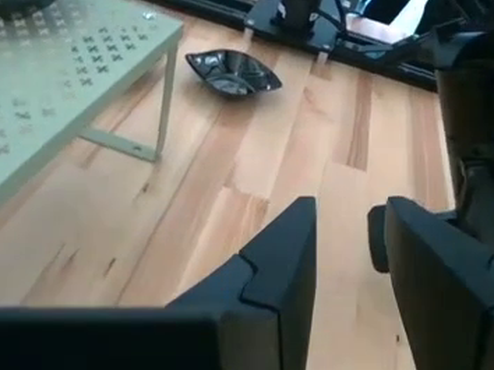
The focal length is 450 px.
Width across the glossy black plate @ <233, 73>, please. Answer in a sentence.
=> The real-world width of the glossy black plate @ <233, 73> is close to 8.4 cm.
